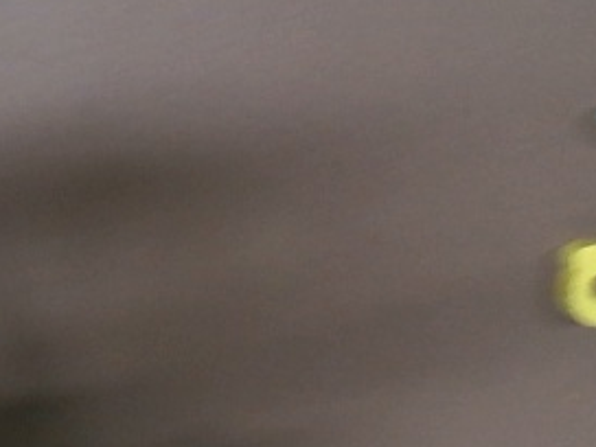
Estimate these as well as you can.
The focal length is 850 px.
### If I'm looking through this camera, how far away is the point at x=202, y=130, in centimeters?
22.5

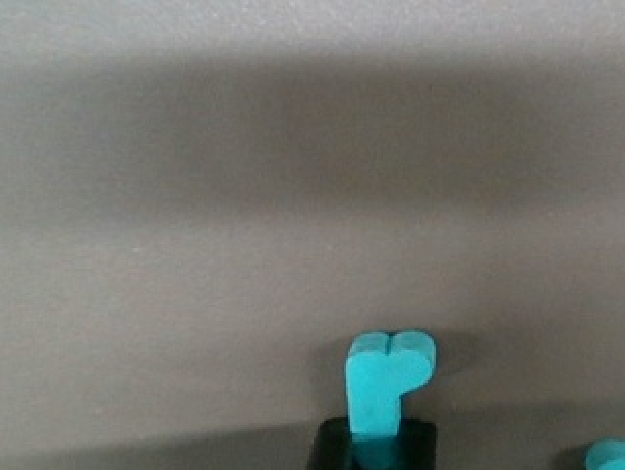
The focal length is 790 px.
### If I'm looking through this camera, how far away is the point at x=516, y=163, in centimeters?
14.4

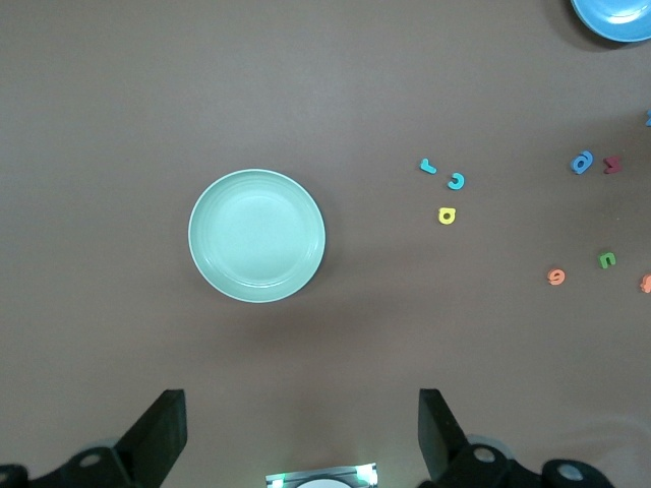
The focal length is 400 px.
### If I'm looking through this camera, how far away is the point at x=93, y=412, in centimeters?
64.4

